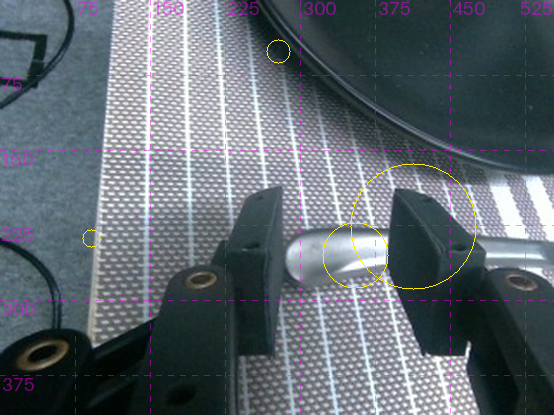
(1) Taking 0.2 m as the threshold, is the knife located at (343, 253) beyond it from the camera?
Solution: No
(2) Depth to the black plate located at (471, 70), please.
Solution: Roughly 0.178 m from the viewpoint.
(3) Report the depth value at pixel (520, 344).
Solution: 0.054 m.
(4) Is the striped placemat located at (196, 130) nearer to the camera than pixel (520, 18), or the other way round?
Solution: Looks like the striped placemat located at (196, 130).
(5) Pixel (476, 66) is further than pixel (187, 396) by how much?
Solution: It's 0.130 m deeper.
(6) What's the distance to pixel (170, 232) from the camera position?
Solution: The depth is 0.117 m.
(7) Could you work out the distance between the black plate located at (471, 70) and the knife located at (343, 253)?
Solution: approx 0.124 m
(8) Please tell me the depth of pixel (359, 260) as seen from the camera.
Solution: 0.122 m or so.
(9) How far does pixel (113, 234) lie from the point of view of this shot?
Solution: Approximately 0.113 m.
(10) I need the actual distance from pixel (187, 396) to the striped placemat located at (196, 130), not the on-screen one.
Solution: The distance is about 0.100 m.
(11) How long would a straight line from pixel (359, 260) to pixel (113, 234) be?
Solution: Best guess: 0.076 m.
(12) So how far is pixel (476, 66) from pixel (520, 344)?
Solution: Best guess: 0.168 m.
